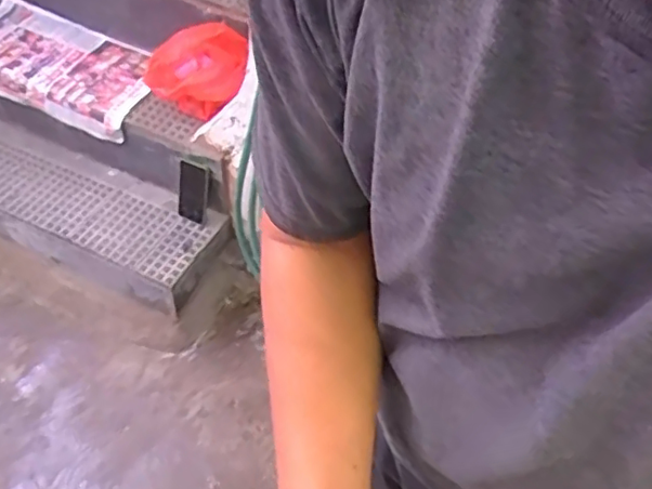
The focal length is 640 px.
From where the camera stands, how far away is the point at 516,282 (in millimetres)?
300

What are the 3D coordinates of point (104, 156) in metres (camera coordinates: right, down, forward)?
(-0.613, -0.244, 1.735)

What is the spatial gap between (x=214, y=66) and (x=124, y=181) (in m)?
0.434

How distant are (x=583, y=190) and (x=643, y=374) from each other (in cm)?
8.3

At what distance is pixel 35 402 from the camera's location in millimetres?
1507

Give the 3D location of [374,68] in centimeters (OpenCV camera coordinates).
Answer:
(2.1, -7.7, 27.9)

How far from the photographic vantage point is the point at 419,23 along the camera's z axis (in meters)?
0.259

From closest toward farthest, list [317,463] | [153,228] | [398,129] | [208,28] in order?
[398,129]
[317,463]
[208,28]
[153,228]

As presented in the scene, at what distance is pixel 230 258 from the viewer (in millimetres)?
1701

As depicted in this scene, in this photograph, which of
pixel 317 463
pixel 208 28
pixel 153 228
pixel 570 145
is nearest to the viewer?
pixel 570 145

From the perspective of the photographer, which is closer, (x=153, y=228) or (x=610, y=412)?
(x=610, y=412)

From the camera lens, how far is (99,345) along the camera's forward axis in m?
1.552

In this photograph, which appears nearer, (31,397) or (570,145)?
(570,145)

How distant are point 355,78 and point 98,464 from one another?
53.86 inches

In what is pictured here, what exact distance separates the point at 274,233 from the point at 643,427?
0.250 m

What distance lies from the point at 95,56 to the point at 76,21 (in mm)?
100

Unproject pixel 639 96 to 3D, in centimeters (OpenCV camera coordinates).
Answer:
(10.4, -4.9, 21.7)

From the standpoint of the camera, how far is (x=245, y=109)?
4.286 feet

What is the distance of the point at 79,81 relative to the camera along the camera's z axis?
155.0 cm

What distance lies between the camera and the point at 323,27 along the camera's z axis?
0.937 feet

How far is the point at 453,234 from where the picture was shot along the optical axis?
301 mm

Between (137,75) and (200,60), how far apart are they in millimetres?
248

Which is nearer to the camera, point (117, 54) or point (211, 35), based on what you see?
point (211, 35)
